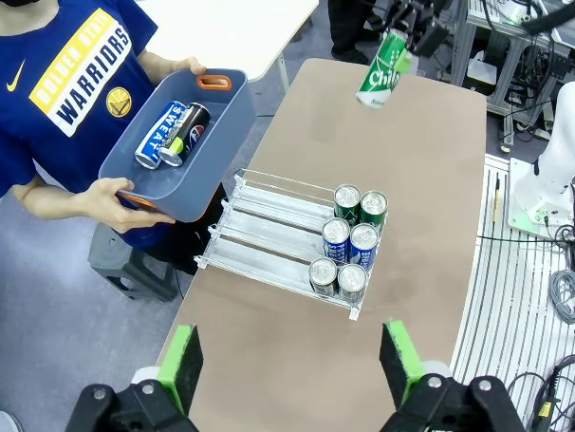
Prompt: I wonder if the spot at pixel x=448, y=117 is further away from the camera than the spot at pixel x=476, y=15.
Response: Nope

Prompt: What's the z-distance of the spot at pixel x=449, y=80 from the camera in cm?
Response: 207cm

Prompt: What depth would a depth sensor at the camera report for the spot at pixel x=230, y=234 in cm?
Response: 80cm

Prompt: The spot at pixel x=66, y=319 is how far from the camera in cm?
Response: 172cm

